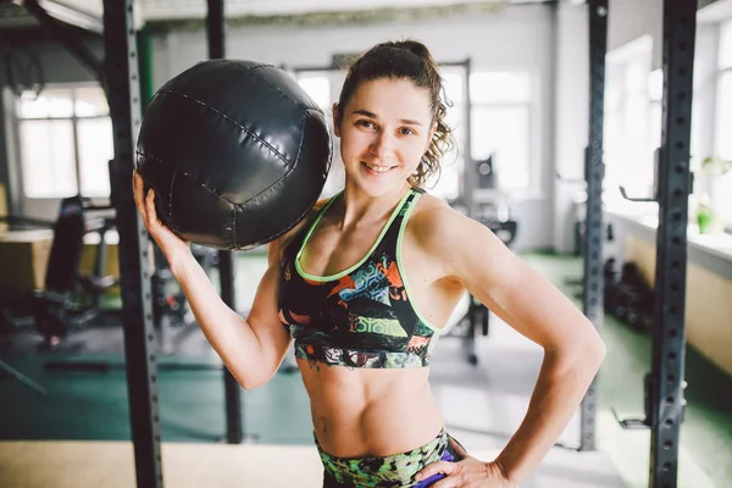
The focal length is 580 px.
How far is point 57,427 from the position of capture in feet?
10.8

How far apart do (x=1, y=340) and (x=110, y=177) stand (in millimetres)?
3994

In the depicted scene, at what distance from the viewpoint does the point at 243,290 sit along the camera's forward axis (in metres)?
6.66

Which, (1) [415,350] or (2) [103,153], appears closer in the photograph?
(1) [415,350]

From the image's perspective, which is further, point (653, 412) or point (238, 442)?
point (238, 442)

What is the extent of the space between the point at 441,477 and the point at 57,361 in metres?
4.09

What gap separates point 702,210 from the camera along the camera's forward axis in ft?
13.9

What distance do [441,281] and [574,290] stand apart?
5645 mm

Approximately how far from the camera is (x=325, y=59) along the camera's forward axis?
29.6 ft

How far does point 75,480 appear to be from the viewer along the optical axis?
2.38m

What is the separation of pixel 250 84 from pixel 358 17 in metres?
8.19

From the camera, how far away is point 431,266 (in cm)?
101

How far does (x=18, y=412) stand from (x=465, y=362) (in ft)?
9.57

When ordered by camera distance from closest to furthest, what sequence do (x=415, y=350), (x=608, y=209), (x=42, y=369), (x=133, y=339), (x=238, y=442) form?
(x=415, y=350), (x=133, y=339), (x=238, y=442), (x=42, y=369), (x=608, y=209)

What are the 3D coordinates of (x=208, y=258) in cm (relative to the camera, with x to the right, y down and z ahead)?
(-138, 12, 503)

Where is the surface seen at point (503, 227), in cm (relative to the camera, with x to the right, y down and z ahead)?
(146, -17, 612)

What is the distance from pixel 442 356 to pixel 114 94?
3243mm

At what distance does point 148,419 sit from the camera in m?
1.84

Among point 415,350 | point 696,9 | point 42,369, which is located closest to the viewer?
point 415,350

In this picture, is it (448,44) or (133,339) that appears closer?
(133,339)

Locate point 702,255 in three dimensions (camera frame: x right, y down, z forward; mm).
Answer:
(2294, 79, 3939)

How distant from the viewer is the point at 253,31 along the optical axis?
29.7 feet

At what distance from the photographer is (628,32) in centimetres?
634
